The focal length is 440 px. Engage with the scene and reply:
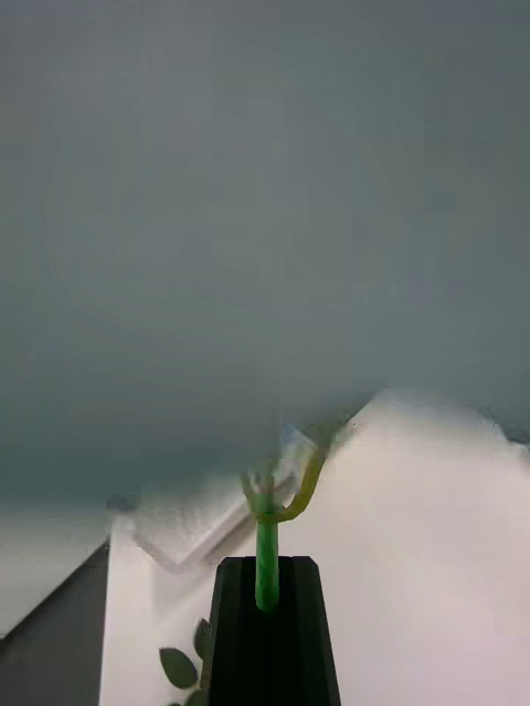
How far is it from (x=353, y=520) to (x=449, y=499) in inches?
4.61

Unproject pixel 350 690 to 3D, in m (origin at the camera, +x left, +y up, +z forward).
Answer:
(-0.080, -0.294, 0.375)

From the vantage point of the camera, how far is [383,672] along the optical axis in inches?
14.41

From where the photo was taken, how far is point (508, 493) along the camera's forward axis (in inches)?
15.84

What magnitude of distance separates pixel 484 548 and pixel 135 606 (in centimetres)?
54.5

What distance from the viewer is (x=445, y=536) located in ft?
1.361

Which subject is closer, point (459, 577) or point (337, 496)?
point (459, 577)

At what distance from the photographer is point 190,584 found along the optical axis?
24.72 inches

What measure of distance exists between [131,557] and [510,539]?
0.660 metres

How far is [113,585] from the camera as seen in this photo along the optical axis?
0.774 meters

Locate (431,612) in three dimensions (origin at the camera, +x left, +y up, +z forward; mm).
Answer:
(-150, -225, 374)

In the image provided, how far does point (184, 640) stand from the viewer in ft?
1.815

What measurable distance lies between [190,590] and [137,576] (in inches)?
6.64

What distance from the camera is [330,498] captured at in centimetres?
55.9

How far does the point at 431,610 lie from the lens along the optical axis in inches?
14.78

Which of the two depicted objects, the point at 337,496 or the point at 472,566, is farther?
the point at 337,496

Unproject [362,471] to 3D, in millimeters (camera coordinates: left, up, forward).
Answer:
(-132, -150, 554)

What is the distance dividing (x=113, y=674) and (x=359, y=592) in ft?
1.326

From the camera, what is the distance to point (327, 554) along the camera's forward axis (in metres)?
0.498

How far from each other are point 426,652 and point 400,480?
18.0 centimetres
